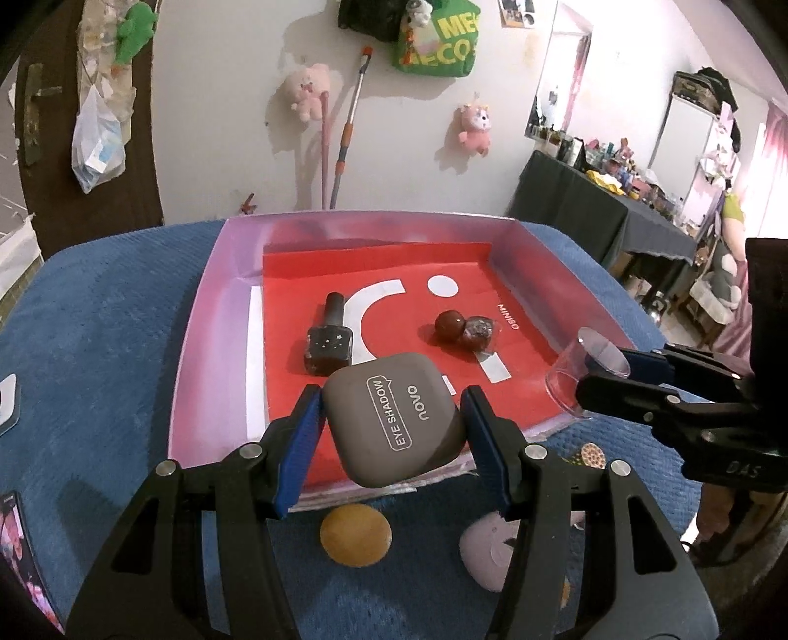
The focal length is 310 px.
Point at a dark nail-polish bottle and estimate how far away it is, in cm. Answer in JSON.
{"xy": [329, 340], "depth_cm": 21.7}
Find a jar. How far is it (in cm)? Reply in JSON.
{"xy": [466, 331], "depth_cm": 24.8}
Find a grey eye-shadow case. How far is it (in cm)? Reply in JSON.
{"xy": [394, 419], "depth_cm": 10.1}
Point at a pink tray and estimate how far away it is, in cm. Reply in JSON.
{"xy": [217, 305], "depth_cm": 20.9}
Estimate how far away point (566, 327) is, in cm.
27.1
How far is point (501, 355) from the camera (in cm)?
25.8
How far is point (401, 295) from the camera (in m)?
0.297
